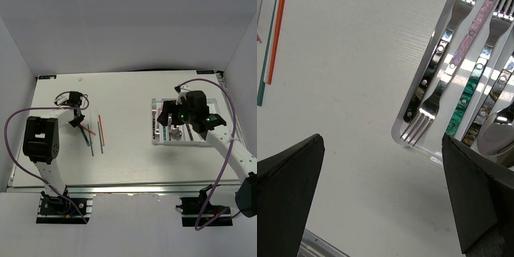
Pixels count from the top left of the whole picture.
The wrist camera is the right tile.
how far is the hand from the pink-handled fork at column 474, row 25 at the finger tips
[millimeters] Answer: around 218 millimeters
